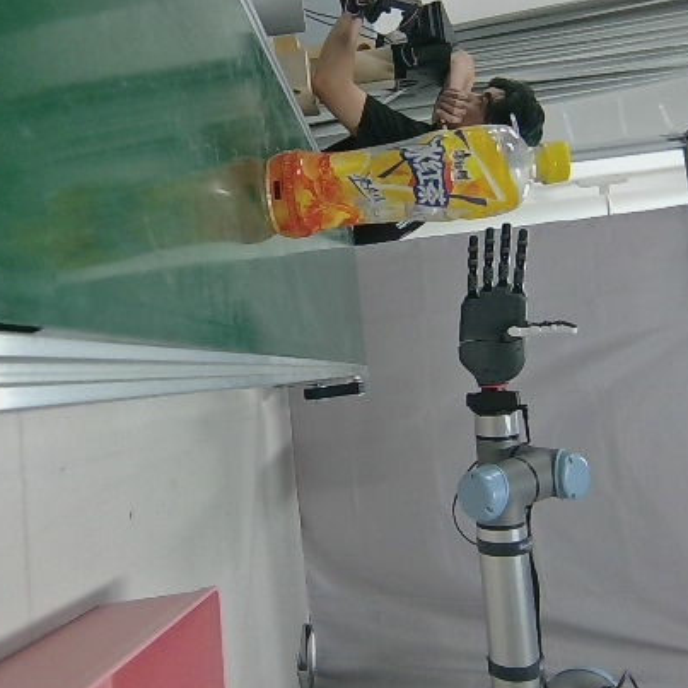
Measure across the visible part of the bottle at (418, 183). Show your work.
Actual size ≈ 6.0 cm
Edges: (414, 138), (422, 218)
Size in pixels = sqrt((422 - 414)^2 + (218 - 138)^2) = 80 px
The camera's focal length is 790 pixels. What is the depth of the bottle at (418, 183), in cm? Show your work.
Distance = focal length * actual size / size in pixels = 790 * 6.0 / 80 = 59.2 cm
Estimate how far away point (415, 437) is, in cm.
166.1
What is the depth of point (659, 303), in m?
1.627
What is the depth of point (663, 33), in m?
2.691
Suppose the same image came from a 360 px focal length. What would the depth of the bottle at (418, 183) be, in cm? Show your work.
Distance = focal length * actual size / size in pixels = 360 * 6.0 / 80 = 27.0 cm
